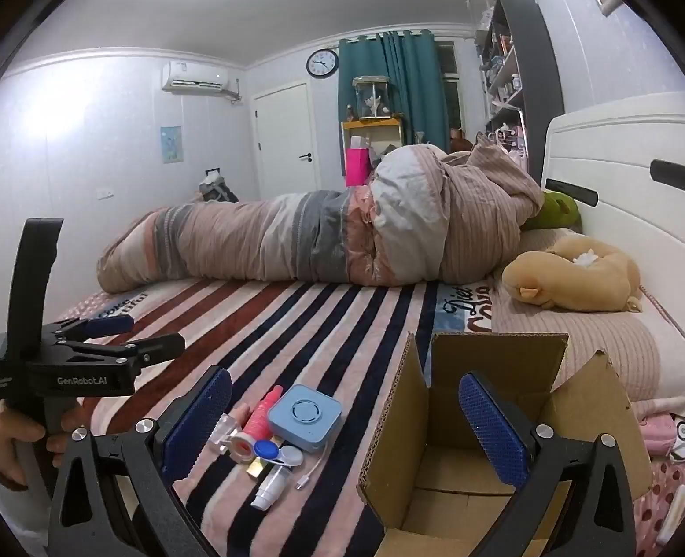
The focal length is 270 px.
* **the point at (519, 314) observed depth (millimeters):** 423
* **the point at (331, 469) range from camera (millimeters):** 267
* **est. distance the point at (487, 288) to the point at (519, 314) (millimeters):** 226
* **depth order the point at (487, 288) vs the point at (445, 318) - farther:** point at (487, 288)
* **foreground pick, the point at (142, 197) vs the point at (280, 428):** point at (280, 428)
* **the point at (373, 184) camera depth (millimeters):** 669
